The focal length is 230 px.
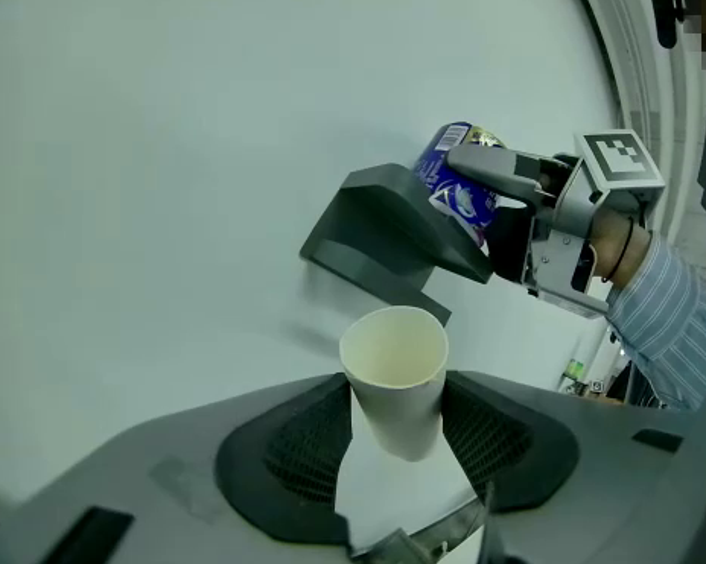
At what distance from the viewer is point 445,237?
174mm

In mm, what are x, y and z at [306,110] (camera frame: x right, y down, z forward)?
(-49, -159, 184)

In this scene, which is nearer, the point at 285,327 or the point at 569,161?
the point at 569,161

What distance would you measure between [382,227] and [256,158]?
5.74 inches

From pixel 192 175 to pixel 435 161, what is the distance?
0.212 m

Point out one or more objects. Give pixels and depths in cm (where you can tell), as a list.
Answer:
- wall [177, 149]
- holder [388, 237]: 25.9 cm
- tube [396, 383]
- blue roll [449, 186]: 16.9 cm

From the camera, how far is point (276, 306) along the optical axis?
233 millimetres

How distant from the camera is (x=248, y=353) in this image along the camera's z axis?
0.772ft

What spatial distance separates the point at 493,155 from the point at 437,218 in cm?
7.5

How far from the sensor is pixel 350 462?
1.199 ft

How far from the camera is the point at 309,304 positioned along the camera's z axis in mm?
248

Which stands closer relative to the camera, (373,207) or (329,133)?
(329,133)

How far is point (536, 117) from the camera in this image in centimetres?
31.1

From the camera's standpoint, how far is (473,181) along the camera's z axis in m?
0.168

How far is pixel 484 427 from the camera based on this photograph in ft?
0.199

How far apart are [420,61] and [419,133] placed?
0.319 ft

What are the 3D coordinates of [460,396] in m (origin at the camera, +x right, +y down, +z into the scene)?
(0.039, 0.044, 0.076)

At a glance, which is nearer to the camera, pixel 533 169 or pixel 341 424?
pixel 341 424
